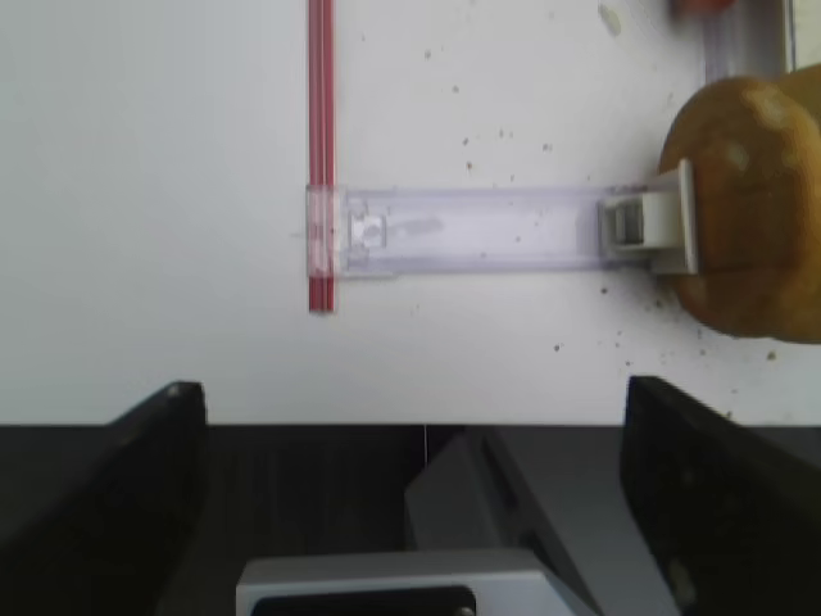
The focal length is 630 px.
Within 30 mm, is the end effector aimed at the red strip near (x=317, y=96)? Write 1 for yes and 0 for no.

0

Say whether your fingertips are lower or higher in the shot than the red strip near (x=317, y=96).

In the shot, the fingertips appear lower than the red strip near (x=317, y=96).

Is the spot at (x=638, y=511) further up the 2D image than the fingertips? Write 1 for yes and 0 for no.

0.

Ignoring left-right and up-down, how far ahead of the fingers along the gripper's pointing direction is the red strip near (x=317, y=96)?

Estimated 17.1 cm.

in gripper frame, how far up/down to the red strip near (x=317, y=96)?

It's 4.5 cm up in the gripper's frame.

